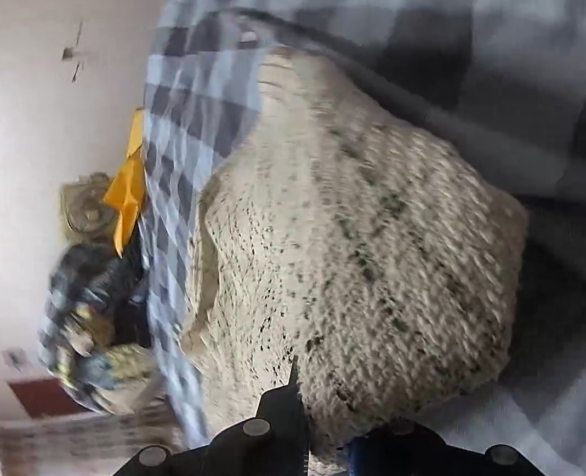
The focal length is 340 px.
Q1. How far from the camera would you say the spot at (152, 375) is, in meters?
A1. approx. 1.54 meters

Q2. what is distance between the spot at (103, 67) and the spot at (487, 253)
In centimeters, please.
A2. approx. 196 centimeters

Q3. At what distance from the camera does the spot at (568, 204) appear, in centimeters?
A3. approx. 7 centimeters

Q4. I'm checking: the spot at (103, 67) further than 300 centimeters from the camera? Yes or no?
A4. no

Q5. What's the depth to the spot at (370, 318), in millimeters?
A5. approx. 73 millimeters

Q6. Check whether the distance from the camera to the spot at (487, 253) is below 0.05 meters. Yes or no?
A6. no

